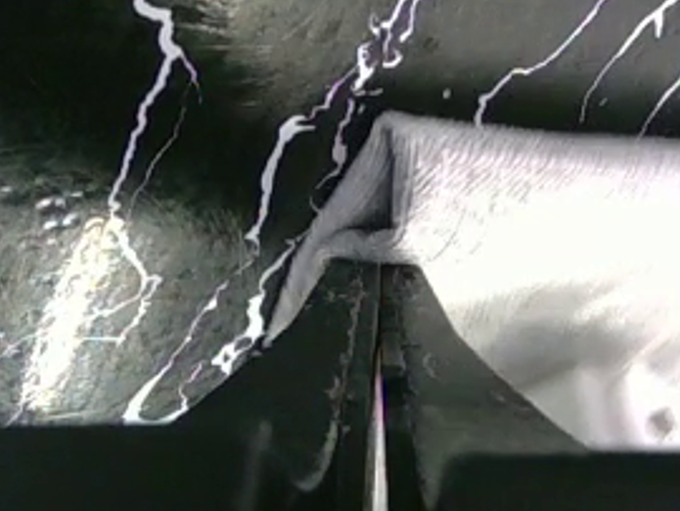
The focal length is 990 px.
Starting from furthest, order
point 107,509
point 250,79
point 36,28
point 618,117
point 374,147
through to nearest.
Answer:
point 618,117 > point 374,147 > point 250,79 > point 36,28 > point 107,509

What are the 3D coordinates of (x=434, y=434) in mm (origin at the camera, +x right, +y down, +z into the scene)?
(7, 14, 78)

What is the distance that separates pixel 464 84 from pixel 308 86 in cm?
2.7

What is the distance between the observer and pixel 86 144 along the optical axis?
10.8 cm

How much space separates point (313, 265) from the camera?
0.136m

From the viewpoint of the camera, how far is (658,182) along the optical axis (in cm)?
17.6

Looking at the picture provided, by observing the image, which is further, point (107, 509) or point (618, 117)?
point (618, 117)

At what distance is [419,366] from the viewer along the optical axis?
0.095 m

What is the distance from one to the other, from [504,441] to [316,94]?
2.32 inches

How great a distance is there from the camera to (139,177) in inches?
4.59

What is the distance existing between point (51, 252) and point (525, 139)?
0.072m

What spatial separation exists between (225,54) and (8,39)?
0.024 meters

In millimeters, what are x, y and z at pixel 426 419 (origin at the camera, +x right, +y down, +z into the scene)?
(7, 13, 82)

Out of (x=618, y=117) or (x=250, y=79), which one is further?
(x=618, y=117)

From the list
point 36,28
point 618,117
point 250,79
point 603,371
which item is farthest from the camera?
point 603,371

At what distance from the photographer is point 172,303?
139 mm

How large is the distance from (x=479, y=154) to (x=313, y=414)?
0.227 feet

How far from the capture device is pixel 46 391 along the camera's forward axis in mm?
139

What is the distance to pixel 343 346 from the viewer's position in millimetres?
100

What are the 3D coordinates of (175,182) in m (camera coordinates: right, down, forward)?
(-0.020, -0.009, 0.120)

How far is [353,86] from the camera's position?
12.4 centimetres

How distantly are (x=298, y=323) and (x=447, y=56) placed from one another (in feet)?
0.145
